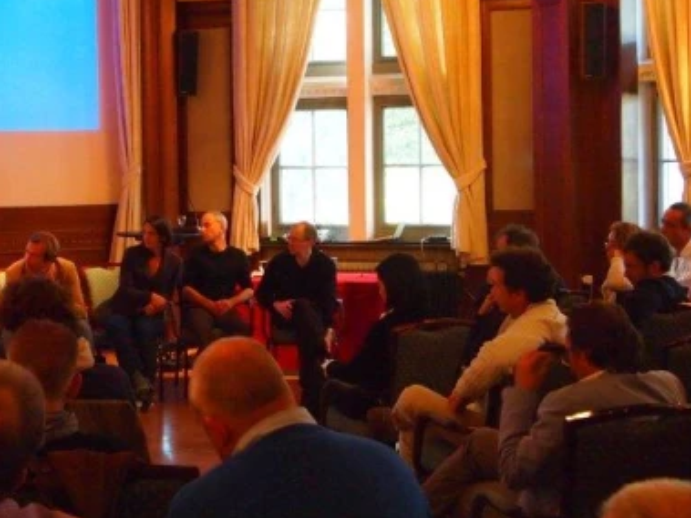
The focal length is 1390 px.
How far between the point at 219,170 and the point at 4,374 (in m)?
9.35

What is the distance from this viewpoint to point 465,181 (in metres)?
11.1

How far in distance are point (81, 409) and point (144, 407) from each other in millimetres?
4681

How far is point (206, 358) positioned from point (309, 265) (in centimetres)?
560

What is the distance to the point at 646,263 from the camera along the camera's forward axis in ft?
20.8

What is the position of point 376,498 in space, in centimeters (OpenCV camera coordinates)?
(6, 44, 263)

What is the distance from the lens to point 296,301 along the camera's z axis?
828 centimetres

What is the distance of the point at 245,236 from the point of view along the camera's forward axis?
1149cm

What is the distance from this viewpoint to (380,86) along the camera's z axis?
38.2 ft

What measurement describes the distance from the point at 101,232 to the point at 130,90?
121 centimetres

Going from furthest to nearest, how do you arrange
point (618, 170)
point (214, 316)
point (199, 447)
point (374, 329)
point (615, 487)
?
1. point (618, 170)
2. point (214, 316)
3. point (199, 447)
4. point (374, 329)
5. point (615, 487)

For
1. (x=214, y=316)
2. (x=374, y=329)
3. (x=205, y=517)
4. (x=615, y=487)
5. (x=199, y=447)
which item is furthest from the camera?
(x=214, y=316)

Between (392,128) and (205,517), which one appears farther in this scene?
(392,128)

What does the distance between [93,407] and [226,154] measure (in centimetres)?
806

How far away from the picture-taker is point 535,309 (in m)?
5.08

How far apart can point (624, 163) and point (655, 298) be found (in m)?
4.32

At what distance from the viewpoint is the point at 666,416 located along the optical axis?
3.81 m

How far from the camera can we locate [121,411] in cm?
375

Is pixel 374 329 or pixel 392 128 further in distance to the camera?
pixel 392 128

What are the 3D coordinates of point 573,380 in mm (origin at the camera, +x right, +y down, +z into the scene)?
(731, 389, 4609)

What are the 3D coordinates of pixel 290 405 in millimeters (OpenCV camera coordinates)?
(-109, 289, 2771)

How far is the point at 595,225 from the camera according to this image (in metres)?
10.5

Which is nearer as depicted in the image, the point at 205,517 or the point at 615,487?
the point at 205,517
